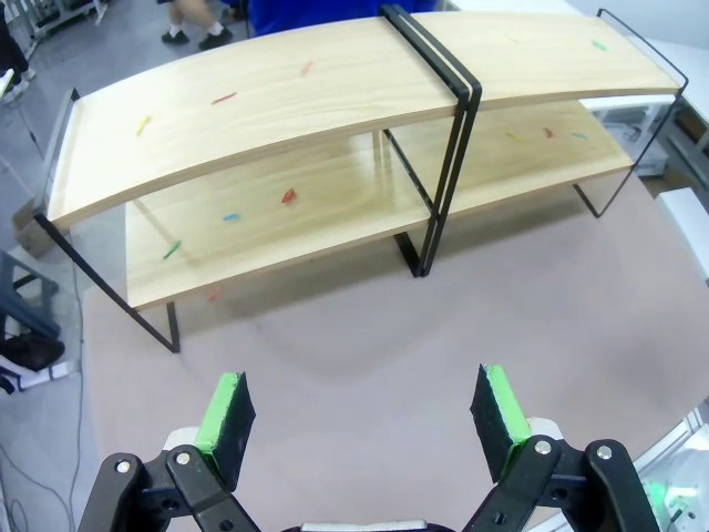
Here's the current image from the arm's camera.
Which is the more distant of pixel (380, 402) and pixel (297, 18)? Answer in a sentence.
Between pixel (380, 402) and pixel (297, 18), the greater distance from the camera belongs to pixel (297, 18).
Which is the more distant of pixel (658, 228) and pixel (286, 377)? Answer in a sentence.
Between pixel (658, 228) and pixel (286, 377), the greater distance from the camera belongs to pixel (658, 228).
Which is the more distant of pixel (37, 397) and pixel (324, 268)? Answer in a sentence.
Between pixel (37, 397) and pixel (324, 268), the greater distance from the camera belongs to pixel (37, 397).
